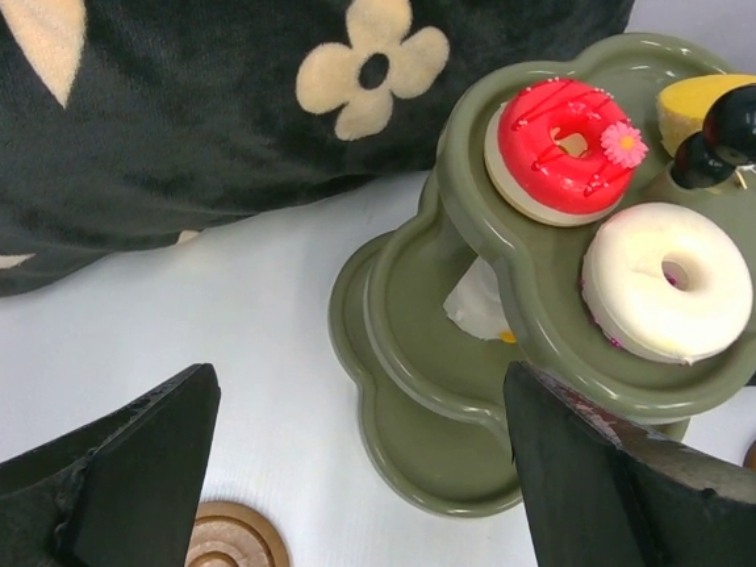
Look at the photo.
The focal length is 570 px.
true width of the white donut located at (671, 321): 67 mm
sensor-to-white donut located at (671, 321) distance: 219 mm
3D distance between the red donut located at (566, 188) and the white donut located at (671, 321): 67 mm
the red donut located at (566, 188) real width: 64 mm
